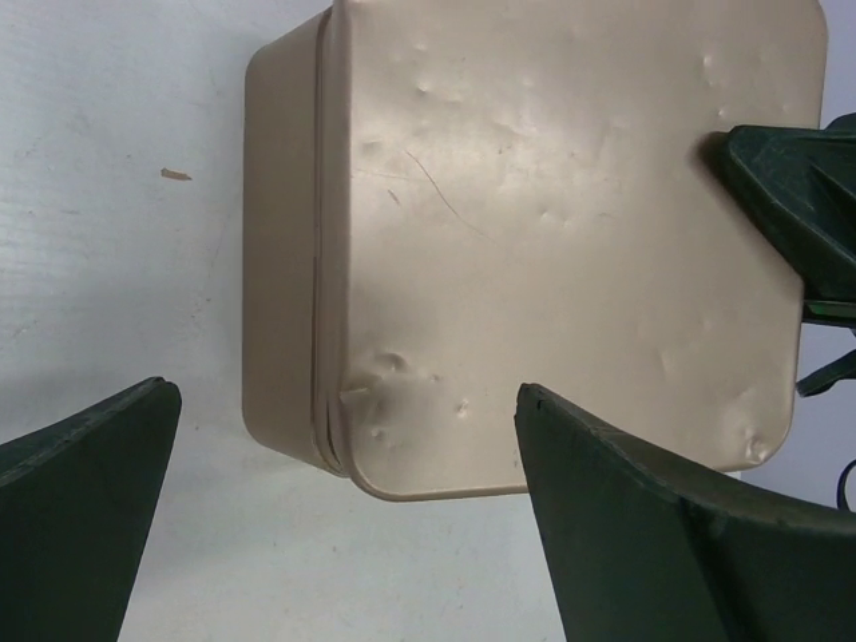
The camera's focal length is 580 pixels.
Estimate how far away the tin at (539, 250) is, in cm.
22.4
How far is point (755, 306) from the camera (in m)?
0.215
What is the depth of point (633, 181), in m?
0.197
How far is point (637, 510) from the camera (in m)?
0.083
